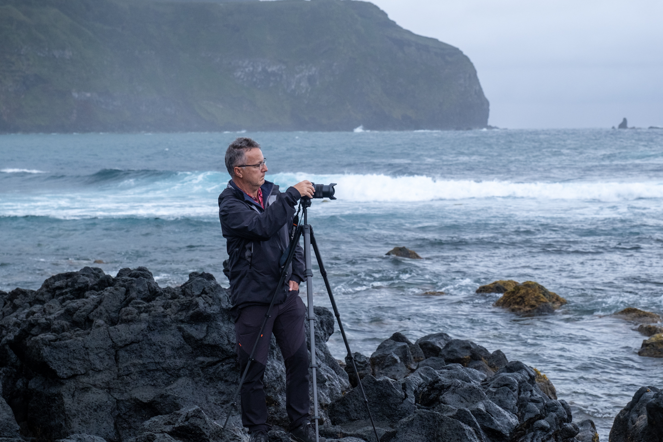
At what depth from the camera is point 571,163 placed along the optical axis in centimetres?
4571

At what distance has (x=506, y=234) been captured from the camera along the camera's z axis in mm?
18452

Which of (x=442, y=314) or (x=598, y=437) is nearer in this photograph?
(x=598, y=437)

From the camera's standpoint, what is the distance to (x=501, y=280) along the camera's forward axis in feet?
39.0

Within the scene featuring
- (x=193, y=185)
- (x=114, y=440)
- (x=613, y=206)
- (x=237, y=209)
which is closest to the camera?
(x=237, y=209)

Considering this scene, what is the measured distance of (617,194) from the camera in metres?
29.0

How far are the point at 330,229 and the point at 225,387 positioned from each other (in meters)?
14.5

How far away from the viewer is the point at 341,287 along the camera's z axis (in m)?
12.3

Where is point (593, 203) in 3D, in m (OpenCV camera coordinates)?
(10.13, -0.66, 26.31)

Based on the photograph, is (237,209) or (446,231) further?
(446,231)

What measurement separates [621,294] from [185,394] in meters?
8.55

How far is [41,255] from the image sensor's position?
15534 mm

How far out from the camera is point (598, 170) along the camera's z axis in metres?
40.4

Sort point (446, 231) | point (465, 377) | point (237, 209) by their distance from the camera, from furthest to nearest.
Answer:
1. point (446, 231)
2. point (465, 377)
3. point (237, 209)

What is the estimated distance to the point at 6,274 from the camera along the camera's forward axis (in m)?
13.2

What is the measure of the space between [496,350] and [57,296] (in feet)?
15.7

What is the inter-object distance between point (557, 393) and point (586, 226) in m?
13.8

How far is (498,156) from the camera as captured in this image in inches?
2106

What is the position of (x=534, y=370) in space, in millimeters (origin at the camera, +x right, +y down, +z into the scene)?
(1967, 1449, 6603)

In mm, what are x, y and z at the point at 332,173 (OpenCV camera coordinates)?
(52, -2875, 40995)

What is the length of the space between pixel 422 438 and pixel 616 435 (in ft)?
6.10

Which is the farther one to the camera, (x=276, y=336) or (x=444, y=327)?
(x=444, y=327)

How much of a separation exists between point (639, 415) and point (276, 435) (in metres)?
3.00
